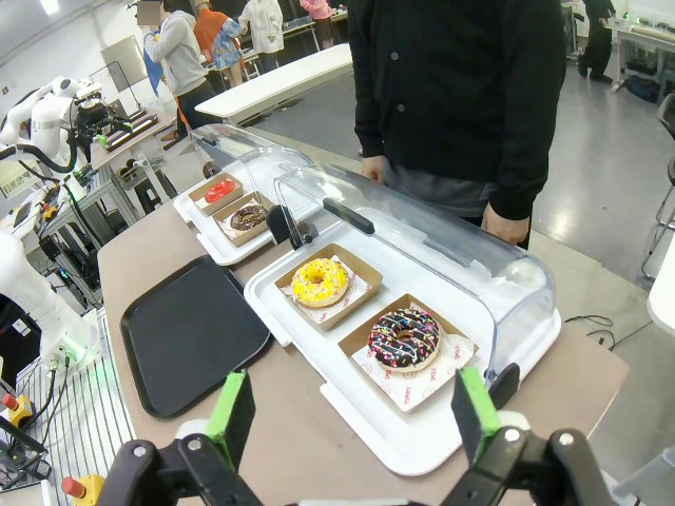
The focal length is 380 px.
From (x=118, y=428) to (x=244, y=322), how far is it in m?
0.425

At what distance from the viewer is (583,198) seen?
5.932ft

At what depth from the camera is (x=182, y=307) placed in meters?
0.709

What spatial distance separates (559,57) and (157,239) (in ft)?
3.244

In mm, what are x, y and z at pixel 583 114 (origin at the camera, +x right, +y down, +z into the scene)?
(2010, -1202, 2484)

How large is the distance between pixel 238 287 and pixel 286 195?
0.632ft

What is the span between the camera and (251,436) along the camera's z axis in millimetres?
470

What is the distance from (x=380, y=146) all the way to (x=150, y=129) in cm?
161.5

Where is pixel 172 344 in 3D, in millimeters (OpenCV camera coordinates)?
(-304, 153, 642)

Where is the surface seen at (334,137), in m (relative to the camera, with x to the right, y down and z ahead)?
(-0.028, -1.097, 3.251)

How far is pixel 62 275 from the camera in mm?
2063

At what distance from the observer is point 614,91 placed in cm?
272.3

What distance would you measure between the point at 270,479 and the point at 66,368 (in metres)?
0.781

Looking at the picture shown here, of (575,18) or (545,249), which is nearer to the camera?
(545,249)

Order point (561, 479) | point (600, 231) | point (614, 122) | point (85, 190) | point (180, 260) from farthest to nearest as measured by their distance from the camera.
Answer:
point (614, 122)
point (85, 190)
point (600, 231)
point (180, 260)
point (561, 479)

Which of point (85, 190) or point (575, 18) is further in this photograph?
point (575, 18)

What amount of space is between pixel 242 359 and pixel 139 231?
0.667 meters

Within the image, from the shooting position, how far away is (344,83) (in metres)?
4.437

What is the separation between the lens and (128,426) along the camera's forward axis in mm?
688

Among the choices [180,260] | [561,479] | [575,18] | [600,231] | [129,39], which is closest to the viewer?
[561,479]

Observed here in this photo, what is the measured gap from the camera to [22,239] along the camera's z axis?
1.830 meters

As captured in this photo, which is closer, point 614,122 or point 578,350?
point 578,350

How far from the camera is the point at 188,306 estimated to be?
0.707 metres
